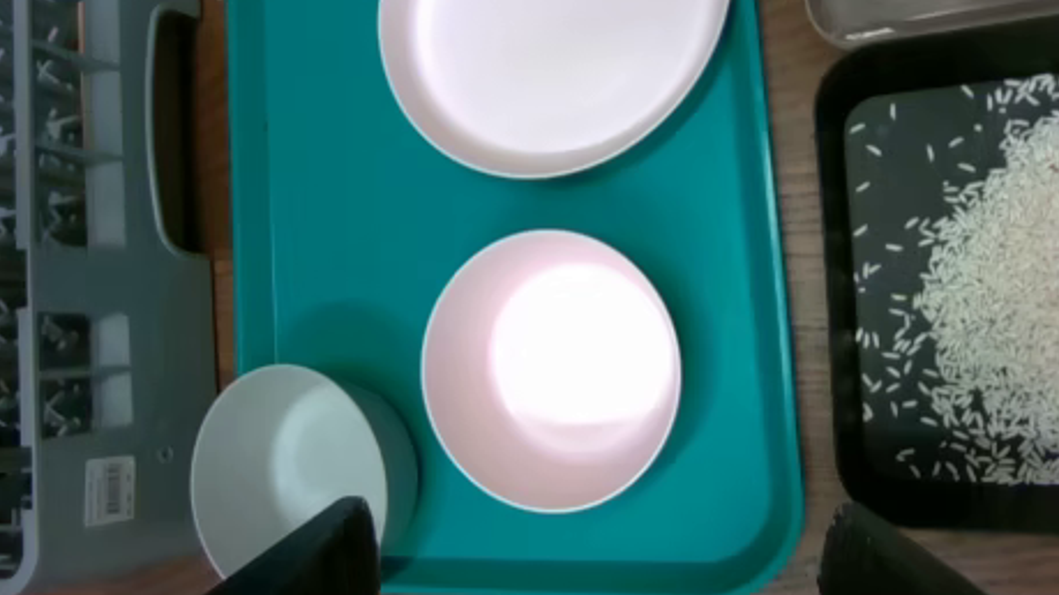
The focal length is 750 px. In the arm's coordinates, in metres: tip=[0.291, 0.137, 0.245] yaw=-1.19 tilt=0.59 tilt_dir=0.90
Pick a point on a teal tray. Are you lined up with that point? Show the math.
Teal tray: at (363, 215)
Going straight down, the gripper lands at: (775, 385)
Gap right in the picture ≈ -0.223 m
Gap up in the picture ≈ 0.086 m
Picture right, in the arm's axes = (cos(yaw), sin(yaw)) = (cos(-1.19), sin(-1.19)) = (0.372, -0.928)
Picture up, in the arm's axes = (-sin(yaw), cos(yaw)) = (0.928, 0.372)
Move = gap right × picture right + gap up × picture up = -0.223 × (0.372, -0.928) + 0.086 × (0.928, 0.372) = (-0.003, 0.239) m
Goal = tip + move = (0.291, 0.137) + (-0.003, 0.239) = (0.288, 0.376) m
Distance to move = √((-0.003)² + 0.239²) = 0.239 m
Lined up (within 0.02 m)? 0.239 ≥ 0.02, so no
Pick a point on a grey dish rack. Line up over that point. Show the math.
Grey dish rack: at (35, 294)
Going straight down, the gripper lands at: (775, 385)
Gap right in the picture ≈ -0.338 m
Gap up in the picture ≈ 0.039 m
Picture right, in the arm's axes = (cos(yaw), sin(yaw)) = (cos(-1.19), sin(-1.19)) = (0.372, -0.928)
Picture up, in the arm's axes = (-sin(yaw), cos(yaw)) = (0.928, 0.372)
Move = gap right × picture right + gap up × picture up = -0.338 × (0.372, -0.928) + 0.039 × (0.928, 0.372) = (-0.090, 0.328) m
Goal = tip + move = (0.291, 0.137) + (-0.090, 0.328) = (0.201, 0.465) m
Distance to move = √((-0.090)² + 0.328²) = 0.340 m
Lined up already (within 0.02 m)? 0.340 ≥ 0.02, so no
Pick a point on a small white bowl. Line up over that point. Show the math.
Small white bowl: at (552, 374)
Going straight down, the gripper lands at: (775, 385)
Gap right in the picture ≈ -0.103 m
Gap up in the picture ≈ 0.003 m
Picture right, in the arm's axes = (cos(yaw), sin(yaw)) = (cos(-1.19), sin(-1.19)) = (0.372, -0.928)
Picture up, in the arm's axes = (-sin(yaw), cos(yaw)) = (0.928, 0.372)
Move = gap right × picture right + gap up × picture up = -0.103 × (0.372, -0.928) + 0.003 × (0.928, 0.372) = (-0.036, 0.097) m
Goal = tip + move = (0.291, 0.137) + (-0.036, 0.097) = (0.255, 0.234) m
Distance to move = √((-0.036)² + 0.097²) = 0.103 m
Lined up already (within 0.02 m)? 0.103 ≥ 0.02, so no
